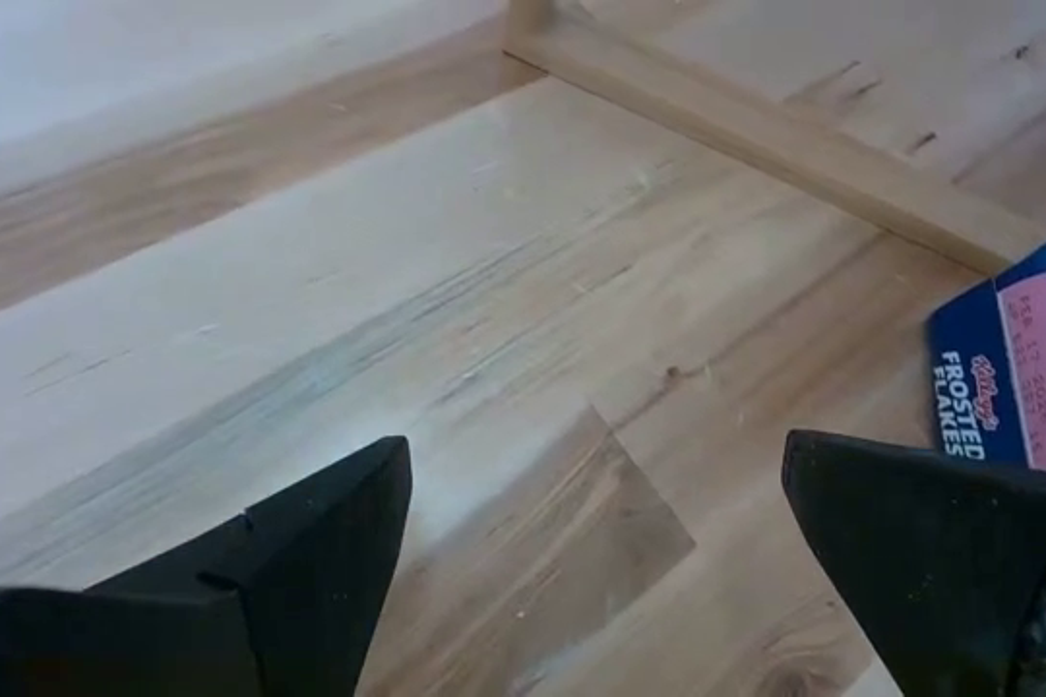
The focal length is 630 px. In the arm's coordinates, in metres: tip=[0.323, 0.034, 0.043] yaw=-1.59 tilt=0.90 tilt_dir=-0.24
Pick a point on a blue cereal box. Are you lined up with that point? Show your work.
Blue cereal box: at (1043, 337)
Going straight down, the gripper lands at: (539, 521)
Offset right in the picture ~ 0.105 m
Offset up in the picture ~ 0.034 m
Picture right, in the arm's axes = (cos(yaw), sin(yaw)) = (cos(-1.59), sin(-1.59)) = (-0.019, -1.000)
Picture up, in the arm's axes = (-sin(yaw), cos(yaw)) = (1.000, -0.019)
Move = offset right * picture right + offset up * picture up = 0.105 * (-0.019, -1.000) + 0.034 * (1.000, -0.019) = (0.032, -0.106) m
New position = tip + move = (0.323, 0.034) + (0.032, -0.106) = (0.355, -0.072) m
Distance to move = sqrt(0.032**2 + (-0.106)**2) = 0.111 m
Lined up (within 0.02 m)? 0.111 >= 0.02, so no
